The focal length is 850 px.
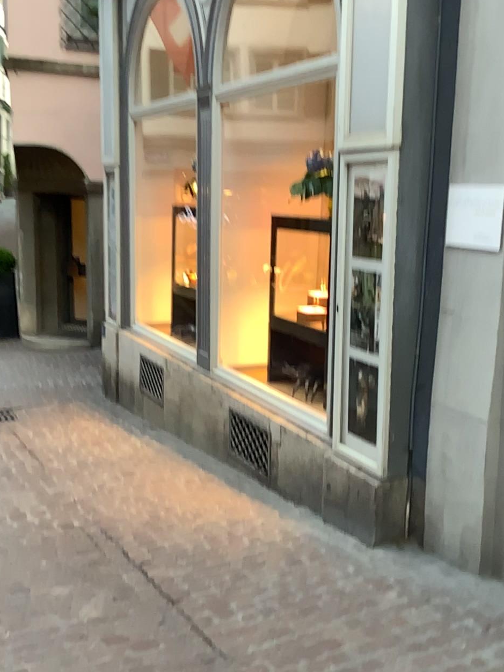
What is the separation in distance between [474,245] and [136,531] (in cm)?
227

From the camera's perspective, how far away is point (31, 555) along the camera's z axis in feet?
13.9

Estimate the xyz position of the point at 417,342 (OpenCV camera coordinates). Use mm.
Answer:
(810, 32, 4138)

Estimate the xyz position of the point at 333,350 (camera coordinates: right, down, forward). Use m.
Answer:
(0.43, 0.08, 4.52)

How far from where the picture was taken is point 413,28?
392cm

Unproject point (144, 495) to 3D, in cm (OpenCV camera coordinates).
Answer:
(-62, 93, 499)

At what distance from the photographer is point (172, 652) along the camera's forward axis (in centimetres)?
321

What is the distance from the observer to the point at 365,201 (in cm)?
425

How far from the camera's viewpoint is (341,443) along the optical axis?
14.8ft

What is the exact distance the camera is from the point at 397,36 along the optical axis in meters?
3.99

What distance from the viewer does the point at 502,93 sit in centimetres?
345

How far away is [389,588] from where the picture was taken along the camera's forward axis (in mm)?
3650

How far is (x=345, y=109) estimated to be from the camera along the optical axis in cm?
424

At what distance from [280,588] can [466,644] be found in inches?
36.8
